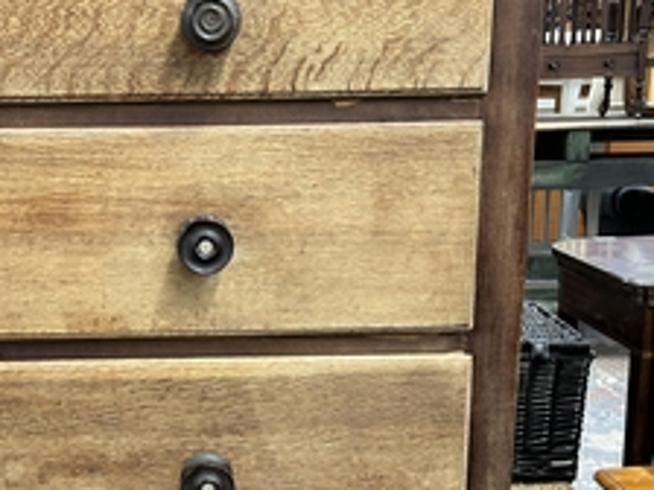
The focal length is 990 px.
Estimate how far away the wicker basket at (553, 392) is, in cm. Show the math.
Opposite edges: (555, 312), (543, 483)
Real size ~ 28.8 cm
Apparent size = sqrt((555 - 543)**2 + (483 - 312)**2) = 171 px
Distance = focal length * real size / apparent size = 990 * 28.8 / 171 = 166.7 cm
